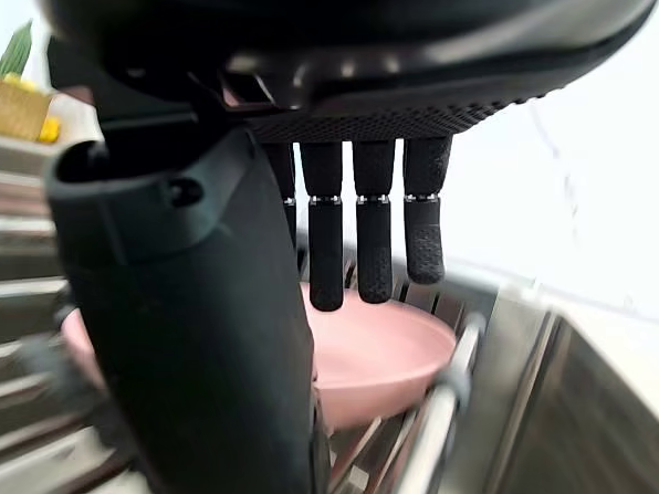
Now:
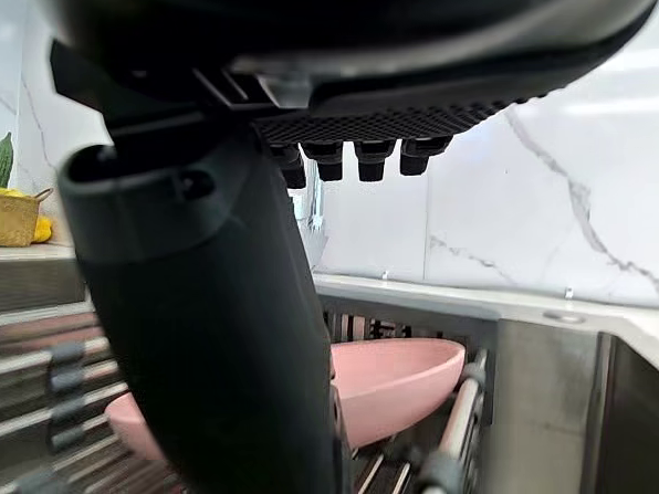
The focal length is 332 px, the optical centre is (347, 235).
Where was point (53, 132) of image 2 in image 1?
hidden
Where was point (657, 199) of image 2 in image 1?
[646, 206]
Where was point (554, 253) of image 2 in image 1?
[534, 241]
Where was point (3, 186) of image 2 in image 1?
[18, 73]
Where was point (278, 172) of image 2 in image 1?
on the gripper
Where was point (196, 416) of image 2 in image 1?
on the gripper
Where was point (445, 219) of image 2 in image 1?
hidden
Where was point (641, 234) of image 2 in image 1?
[622, 238]
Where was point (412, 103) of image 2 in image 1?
on the gripper
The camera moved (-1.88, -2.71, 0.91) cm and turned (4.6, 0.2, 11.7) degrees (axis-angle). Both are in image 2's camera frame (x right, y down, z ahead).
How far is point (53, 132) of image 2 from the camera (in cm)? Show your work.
In image 1: hidden, so can't triangulate
Depth by eye ≈ 78.1 cm
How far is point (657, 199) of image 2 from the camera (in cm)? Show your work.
In image 1: (646, 206)
Lens distortion: small
Corrected for the turn = (646, 206) rotated by (-4.6, -0.2, -11.7) degrees = (631, 174)
Shift in x = 631 − 657 = -26 px
Pixels from centre = 631 − 347 = 284 px
Depth = (focal length × move right − pixels from centre × move ahead) / shift = (332 × (-1.88) − 284 × 0.91) / (-26) = (-624.16 − 258.44) / (-26) = -882.6 / (-26) = 33.9 cm
